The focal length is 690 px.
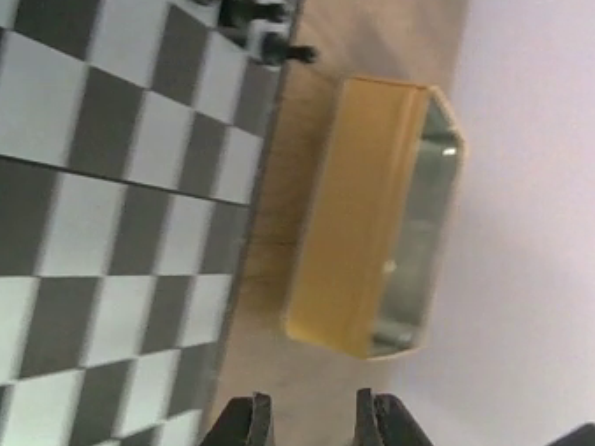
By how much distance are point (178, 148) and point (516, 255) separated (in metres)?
0.60

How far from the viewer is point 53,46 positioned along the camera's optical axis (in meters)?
0.19

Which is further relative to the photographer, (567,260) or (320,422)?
(567,260)

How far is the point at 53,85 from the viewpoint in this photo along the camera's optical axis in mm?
194

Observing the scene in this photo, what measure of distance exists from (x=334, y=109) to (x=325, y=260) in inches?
3.88

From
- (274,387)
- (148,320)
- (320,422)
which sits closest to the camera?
(148,320)

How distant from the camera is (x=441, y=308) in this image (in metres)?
0.81

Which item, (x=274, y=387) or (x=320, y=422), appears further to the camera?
(x=320, y=422)

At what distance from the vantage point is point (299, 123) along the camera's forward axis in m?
0.40

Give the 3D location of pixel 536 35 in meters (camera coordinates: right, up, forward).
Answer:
(0.274, 0.215, 0.772)

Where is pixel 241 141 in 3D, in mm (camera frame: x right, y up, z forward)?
(-25, 36, 305)

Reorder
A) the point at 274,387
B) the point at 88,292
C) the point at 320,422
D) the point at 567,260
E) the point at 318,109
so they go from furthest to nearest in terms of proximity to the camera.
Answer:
the point at 567,260
the point at 320,422
the point at 274,387
the point at 318,109
the point at 88,292

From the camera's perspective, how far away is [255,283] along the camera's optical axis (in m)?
0.40

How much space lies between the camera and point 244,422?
3.23 inches

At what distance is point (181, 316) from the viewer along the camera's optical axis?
291 mm

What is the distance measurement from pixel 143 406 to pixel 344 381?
1.173 ft

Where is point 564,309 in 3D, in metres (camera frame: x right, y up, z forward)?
(0.295, -0.096, 0.759)

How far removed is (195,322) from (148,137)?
0.10 m

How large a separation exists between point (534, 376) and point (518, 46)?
37.4 cm

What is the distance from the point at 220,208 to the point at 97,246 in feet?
0.27

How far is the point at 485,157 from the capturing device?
2.587 ft

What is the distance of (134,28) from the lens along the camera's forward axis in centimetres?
22.0

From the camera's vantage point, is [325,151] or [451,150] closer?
[325,151]
